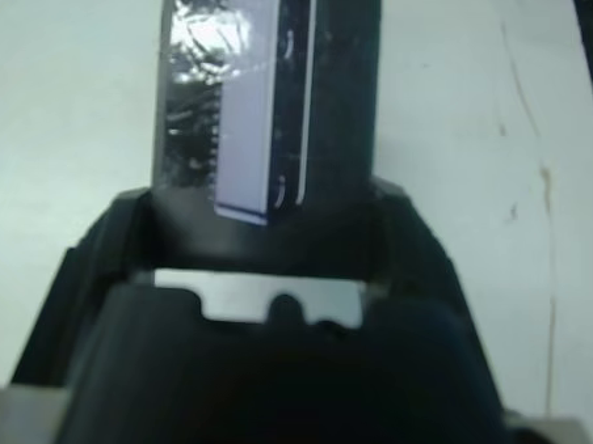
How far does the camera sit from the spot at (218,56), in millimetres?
~95 millimetres
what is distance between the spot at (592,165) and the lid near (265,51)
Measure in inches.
~9.1 inches
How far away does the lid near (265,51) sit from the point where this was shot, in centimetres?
~9.5 centimetres
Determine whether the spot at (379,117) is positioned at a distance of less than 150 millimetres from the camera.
no
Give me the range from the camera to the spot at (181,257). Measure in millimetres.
~96 millimetres
